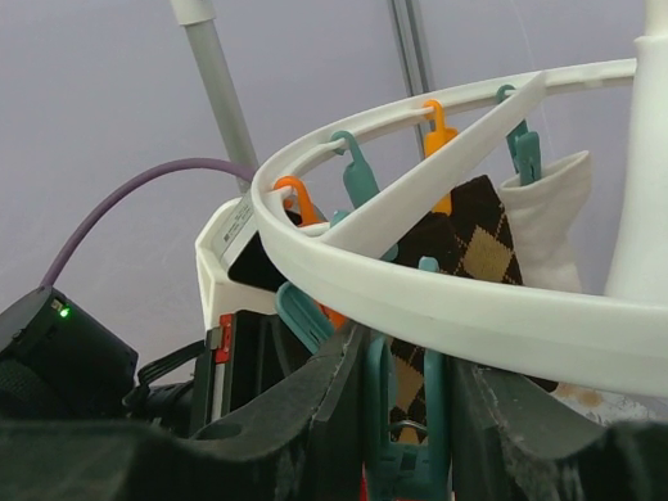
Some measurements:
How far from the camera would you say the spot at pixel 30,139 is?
0.597 m
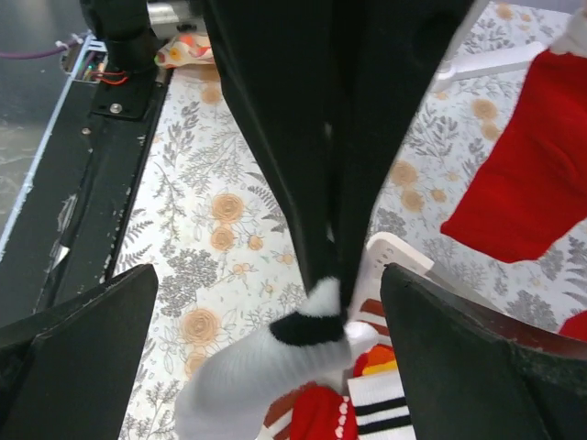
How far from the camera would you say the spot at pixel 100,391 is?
0.099 m
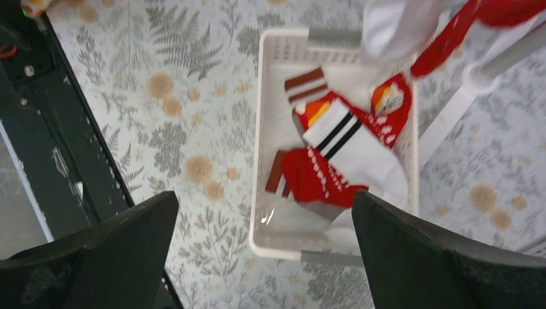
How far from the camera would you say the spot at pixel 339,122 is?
0.438 m
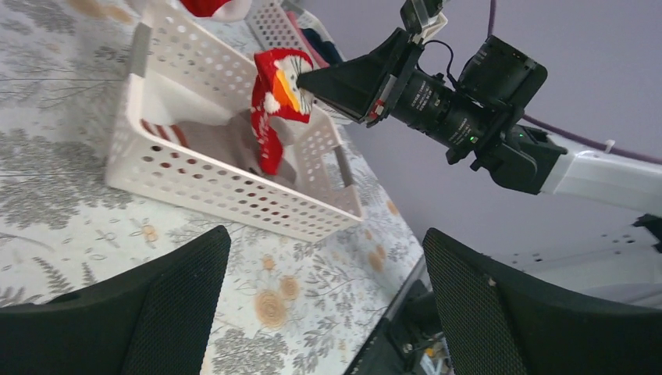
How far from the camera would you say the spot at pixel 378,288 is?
0.536 m
